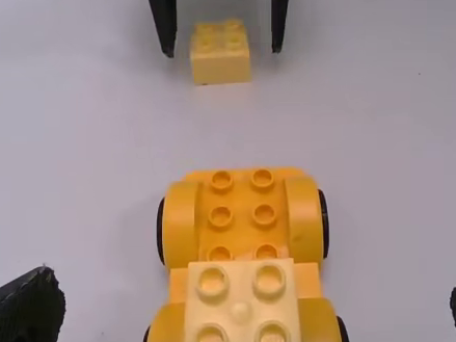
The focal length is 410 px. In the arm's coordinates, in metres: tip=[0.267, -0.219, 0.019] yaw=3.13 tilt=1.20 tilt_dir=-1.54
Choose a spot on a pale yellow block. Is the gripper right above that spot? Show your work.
Pale yellow block: pixel (242, 330)
Spot straight below the gripper: (262, 322)
Offset right in the image ≈ -0.006 m
Offset up in the image ≈ -0.001 m
Image right, in the arm's axes = (cos(yaw), sin(yaw)) = (cos(3.13), sin(3.13)) = (-1.000, 0.012)
Image up, in the arm's axes = (-sin(yaw), cos(yaw)) = (-0.012, -1.000)
Move = offset right × image right + offset up × image up = -0.006 × (-1.000, 0.012) + (-0.001) × (-0.012, -1.000) = (0.006, 0.001) m
New position = tip + move = (0.267, -0.219) + (0.006, 0.001) = (0.273, -0.218) m
Length of the move = √(0.006² + 0.001²) = 0.006 m
Lined up (within 0.02 m)? 0.006 < 0.02, so yes
